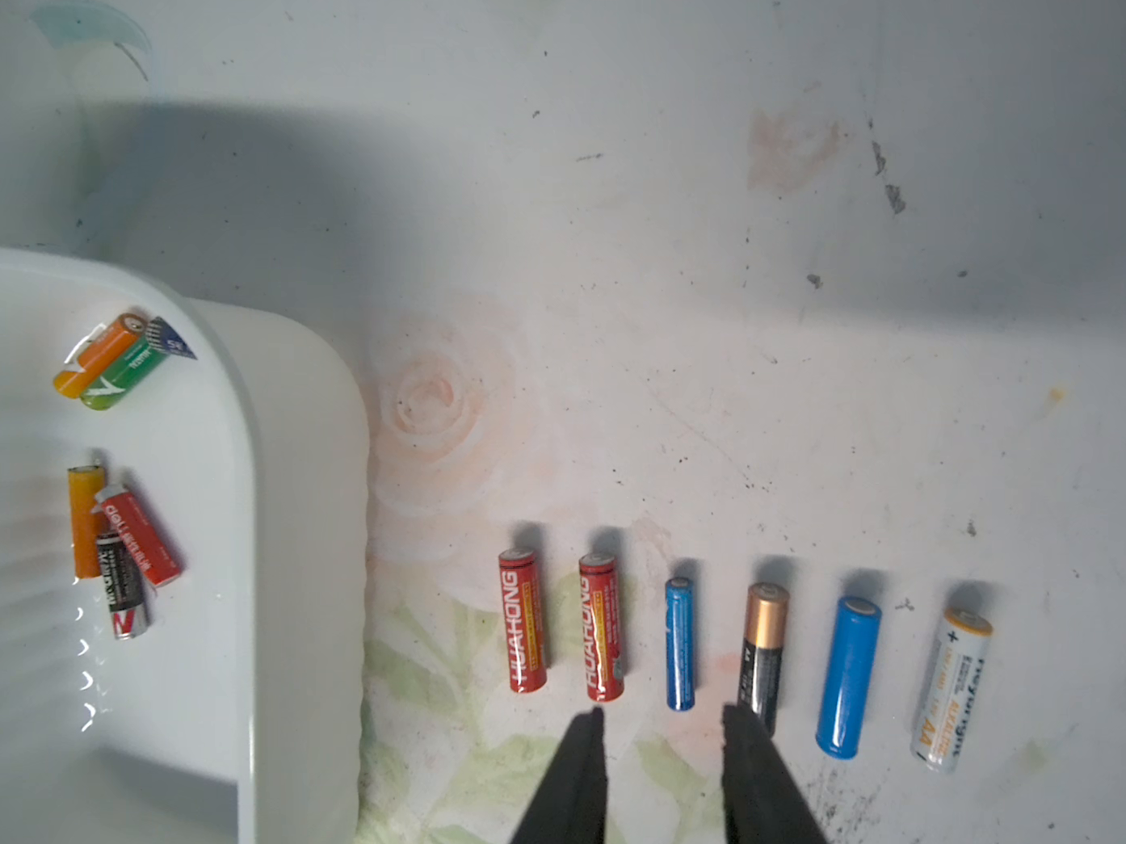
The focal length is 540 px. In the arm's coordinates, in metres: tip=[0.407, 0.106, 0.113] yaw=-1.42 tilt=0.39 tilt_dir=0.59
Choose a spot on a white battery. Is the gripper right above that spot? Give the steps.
White battery: at (963, 635)
Spot straight below the gripper: (697, 537)
Error right in the image ≈ 0.084 m
Error up in the image ≈ -0.020 m
Image right, in the arm's axes = (cos(yaw), sin(yaw)) = (cos(-1.42), sin(-1.42)) = (0.150, -0.989)
Image up, in the arm's axes = (-sin(yaw), cos(yaw)) = (0.989, 0.150)
Move = error right · image right + error up · image up = 0.084 · (0.150, -0.989) + (-0.020) · (0.989, 0.150) = (-0.007, -0.086) m
Target = tip + move = (0.407, 0.106) + (-0.007, -0.086) = (0.400, 0.020) m
Distance to move = √((-0.007)² + (-0.086)²) = 0.086 m
Lined up (within 0.02 m)? 0.086 ≥ 0.02, so no
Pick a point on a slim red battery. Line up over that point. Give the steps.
Slim red battery: at (118, 503)
Spot straight below the gripper: (697, 537)
Error right in the image ≈ -0.234 m
Error up in the image ≈ 0.002 m
Image right, in the arm's axes = (cos(yaw), sin(yaw)) = (cos(-1.42), sin(-1.42)) = (0.150, -0.989)
Image up, in the arm's axes = (-sin(yaw), cos(yaw)) = (0.989, 0.150)
Move = error right · image right + error up · image up = -0.234 · (0.150, -0.989) + 0.002 · (0.989, 0.150) = (-0.033, 0.232) m
Target = tip + move = (0.407, 0.106) + (-0.033, 0.232) = (0.374, 0.338) m
Distance to move = √((-0.033)² + 0.232²) = 0.234 m
Lined up already (within 0.02 m)? 0.234 ≥ 0.02, so no
